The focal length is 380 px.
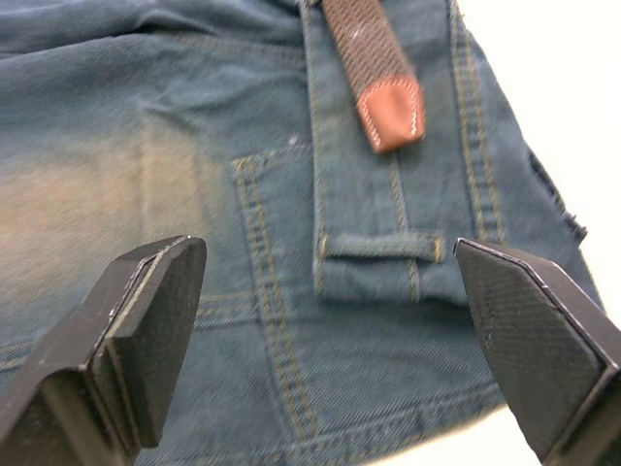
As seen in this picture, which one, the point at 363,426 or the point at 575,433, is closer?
the point at 575,433

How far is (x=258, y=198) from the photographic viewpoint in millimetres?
209

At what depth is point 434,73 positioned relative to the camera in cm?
20.5

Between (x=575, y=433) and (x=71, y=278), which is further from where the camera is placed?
(x=71, y=278)

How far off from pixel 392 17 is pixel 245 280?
167mm

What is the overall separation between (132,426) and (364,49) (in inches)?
7.96

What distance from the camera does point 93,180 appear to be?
21.9 centimetres

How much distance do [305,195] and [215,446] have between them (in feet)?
0.437

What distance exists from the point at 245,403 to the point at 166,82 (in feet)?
0.619

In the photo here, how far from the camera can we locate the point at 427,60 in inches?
8.12

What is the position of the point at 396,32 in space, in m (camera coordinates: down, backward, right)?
(-0.111, -0.209, 0.048)

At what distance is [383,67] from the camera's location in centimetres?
20.1

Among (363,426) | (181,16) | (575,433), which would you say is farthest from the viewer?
(181,16)

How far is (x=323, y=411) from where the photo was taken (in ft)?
0.602

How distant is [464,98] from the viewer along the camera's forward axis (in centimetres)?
19.9

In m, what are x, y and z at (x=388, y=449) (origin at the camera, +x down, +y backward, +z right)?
(0.104, -0.181, 0.038)

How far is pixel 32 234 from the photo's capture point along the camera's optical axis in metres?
0.211

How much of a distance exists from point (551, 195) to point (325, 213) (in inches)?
4.51

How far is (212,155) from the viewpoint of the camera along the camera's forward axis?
8.60 inches

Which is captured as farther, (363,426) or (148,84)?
(148,84)

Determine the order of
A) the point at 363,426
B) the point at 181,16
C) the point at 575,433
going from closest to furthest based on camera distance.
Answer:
the point at 575,433
the point at 363,426
the point at 181,16

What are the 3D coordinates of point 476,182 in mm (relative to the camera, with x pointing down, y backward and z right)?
(-25, -190, 83)

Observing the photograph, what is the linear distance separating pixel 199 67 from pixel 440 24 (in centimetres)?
14.1
